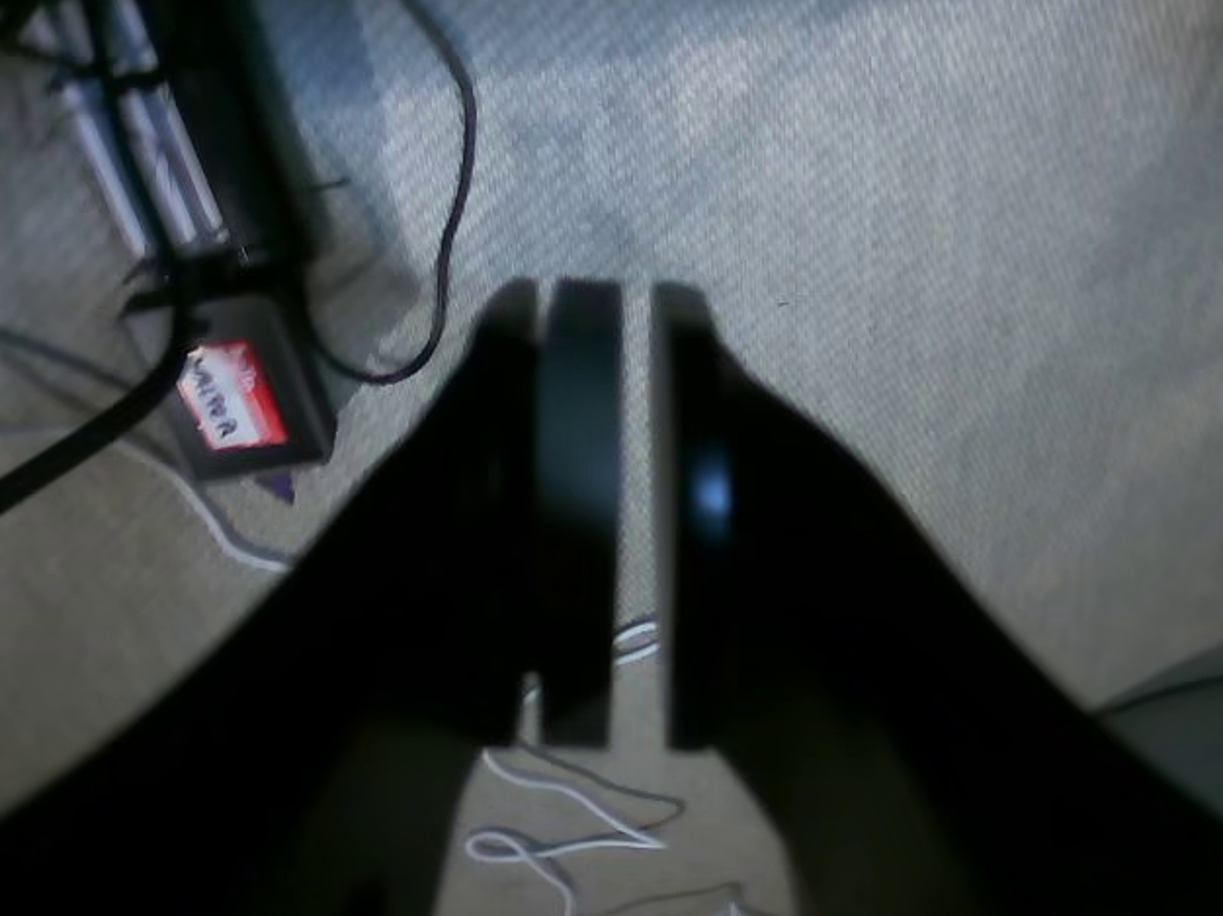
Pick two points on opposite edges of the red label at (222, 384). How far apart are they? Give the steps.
True size: about 7.3 cm
Endpoints: (205, 344), (249, 448)
Apparent size = sqrt((249 - 205)^2 + (448 - 344)^2) = 113 px
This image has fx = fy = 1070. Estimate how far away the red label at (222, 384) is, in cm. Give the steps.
Depth = focal length * true size / apparent size = 1070 * 7.3 / 113 = 69.1 cm
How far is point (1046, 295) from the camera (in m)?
0.78
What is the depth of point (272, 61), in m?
0.61
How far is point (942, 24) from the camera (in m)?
0.65
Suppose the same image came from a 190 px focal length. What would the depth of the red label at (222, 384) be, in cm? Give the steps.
Depth = focal length * true size / apparent size = 190 * 7.3 / 113 = 12.3 cm
